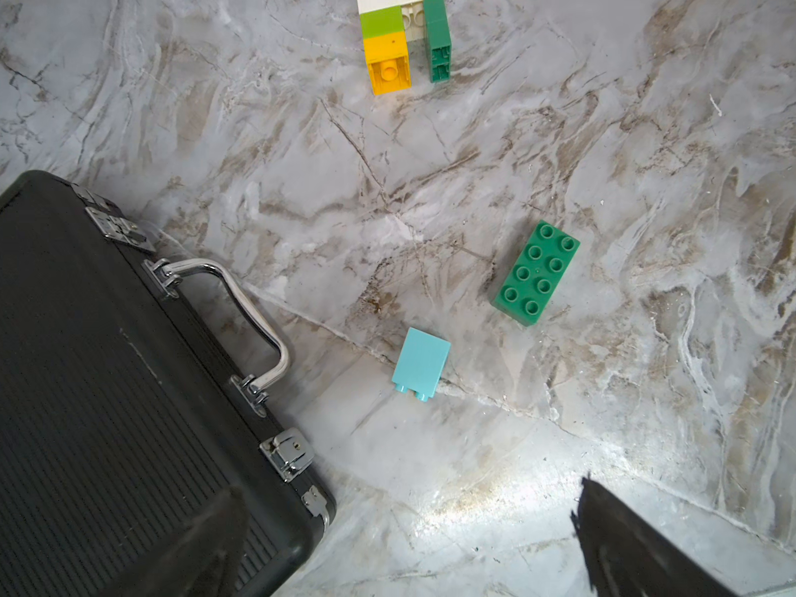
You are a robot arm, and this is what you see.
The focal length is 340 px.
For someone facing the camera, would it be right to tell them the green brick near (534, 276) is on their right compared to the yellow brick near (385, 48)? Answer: no
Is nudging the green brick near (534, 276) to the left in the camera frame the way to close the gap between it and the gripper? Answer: yes
